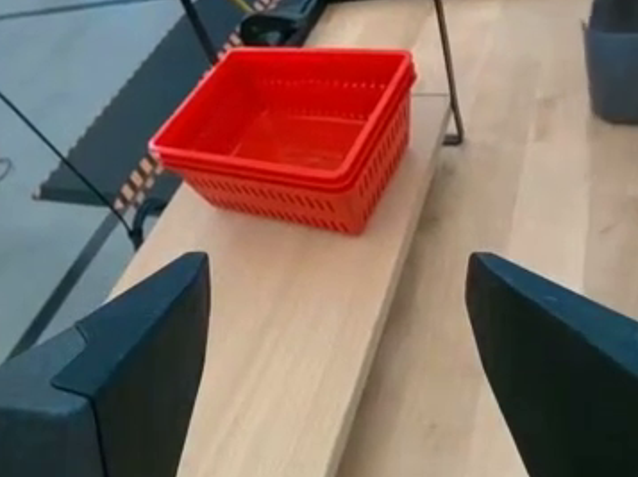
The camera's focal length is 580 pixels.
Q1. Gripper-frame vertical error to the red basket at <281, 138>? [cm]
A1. 6.6 cm down

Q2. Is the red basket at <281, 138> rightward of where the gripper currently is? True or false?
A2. false

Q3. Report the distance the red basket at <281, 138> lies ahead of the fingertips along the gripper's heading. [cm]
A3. ~35.0 cm

